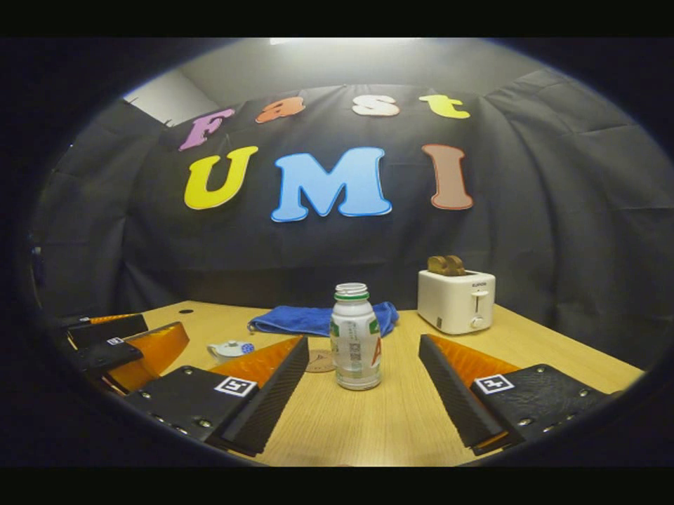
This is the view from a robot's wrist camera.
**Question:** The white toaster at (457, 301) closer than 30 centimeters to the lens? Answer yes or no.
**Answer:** No.

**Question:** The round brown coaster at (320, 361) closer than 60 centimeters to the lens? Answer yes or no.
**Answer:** Yes.

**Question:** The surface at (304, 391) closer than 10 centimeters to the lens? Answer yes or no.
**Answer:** No.

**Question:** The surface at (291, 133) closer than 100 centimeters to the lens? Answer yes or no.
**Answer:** Yes.

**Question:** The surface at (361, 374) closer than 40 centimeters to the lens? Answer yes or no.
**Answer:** Yes.

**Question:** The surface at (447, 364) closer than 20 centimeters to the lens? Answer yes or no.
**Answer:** Yes.

